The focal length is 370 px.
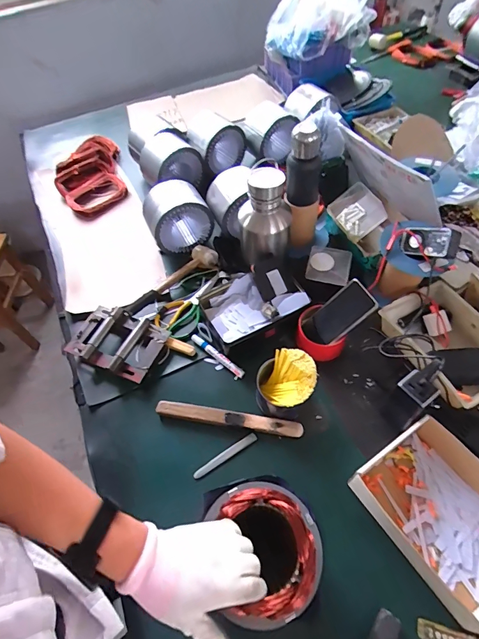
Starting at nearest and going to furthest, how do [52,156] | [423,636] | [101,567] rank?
[101,567]
[423,636]
[52,156]

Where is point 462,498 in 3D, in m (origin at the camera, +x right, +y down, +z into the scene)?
(0.367, 0.295, 0.605)

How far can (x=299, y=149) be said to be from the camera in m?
0.751

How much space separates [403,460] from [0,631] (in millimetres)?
608

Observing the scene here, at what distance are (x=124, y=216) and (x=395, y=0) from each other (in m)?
1.958

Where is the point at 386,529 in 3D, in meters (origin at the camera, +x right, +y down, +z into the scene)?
(0.234, 0.335, 0.588)

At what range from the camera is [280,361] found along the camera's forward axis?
0.691m

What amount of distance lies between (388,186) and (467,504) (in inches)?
26.20

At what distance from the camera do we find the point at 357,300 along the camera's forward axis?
73.3 cm

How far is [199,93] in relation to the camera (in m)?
1.379

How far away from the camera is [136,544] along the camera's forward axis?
39.7 cm

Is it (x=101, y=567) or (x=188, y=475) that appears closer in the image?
(x=101, y=567)

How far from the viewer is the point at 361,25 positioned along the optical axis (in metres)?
1.218

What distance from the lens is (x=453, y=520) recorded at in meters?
0.591

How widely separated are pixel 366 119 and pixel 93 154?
34.19 inches

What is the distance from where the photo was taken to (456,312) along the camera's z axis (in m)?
0.782

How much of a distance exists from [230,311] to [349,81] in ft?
3.753

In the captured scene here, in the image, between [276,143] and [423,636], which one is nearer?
[423,636]

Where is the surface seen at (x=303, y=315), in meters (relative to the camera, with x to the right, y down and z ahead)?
(0.138, -0.008, 0.788)

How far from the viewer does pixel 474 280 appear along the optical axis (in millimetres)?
797

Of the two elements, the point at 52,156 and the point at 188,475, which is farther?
the point at 52,156

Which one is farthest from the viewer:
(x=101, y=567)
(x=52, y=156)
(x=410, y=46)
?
(x=410, y=46)

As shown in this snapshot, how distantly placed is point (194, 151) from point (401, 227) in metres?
0.579
